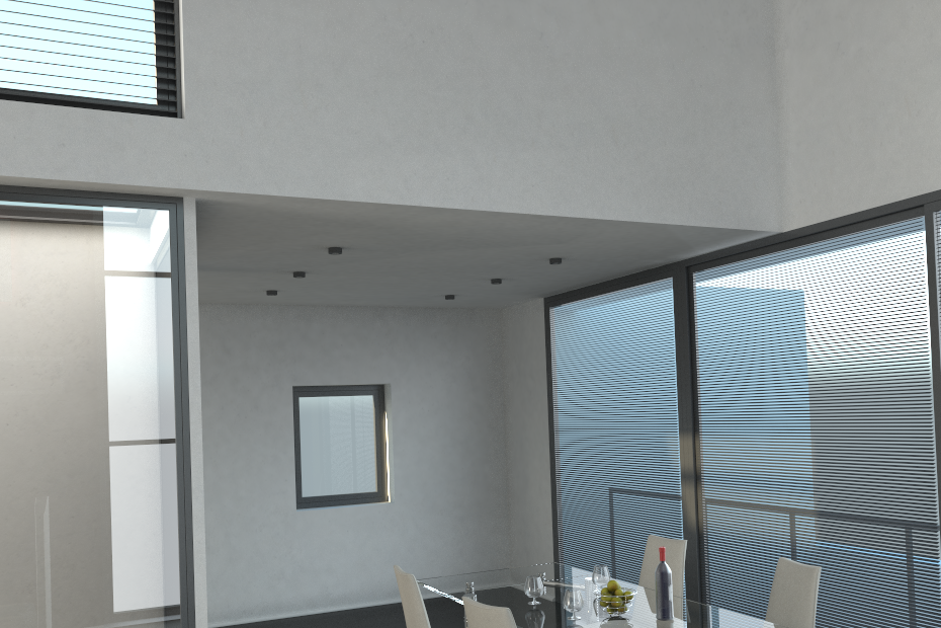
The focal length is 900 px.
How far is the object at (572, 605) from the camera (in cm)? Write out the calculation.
Edges: (574, 586), (572, 619)
Actual span ≈ 15.4 cm
Span in the image = √((574 - 572)² + (619 - 586)²) = 33 px
Distance = focal length × actual span / span in the image = 900 × 15.4 / 33 = 420.0 cm
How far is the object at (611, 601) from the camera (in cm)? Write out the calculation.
Edges: (593, 601), (633, 603)
Actual span ≈ 18.5 cm
Span in the image = √((633 - 593)² + (603 - 601)²) = 40 px
Distance = focal length × actual span / span in the image = 900 × 18.5 / 40 = 416.2 cm
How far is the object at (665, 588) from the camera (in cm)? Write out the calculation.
Edges: (662, 546), (664, 620)
Actual span ≈ 33.8 cm
Span in the image = √((664 - 662)² + (620 - 546)²) = 74 px
Distance = focal length × actual span / span in the image = 900 × 33.8 / 74 = 411.1 cm
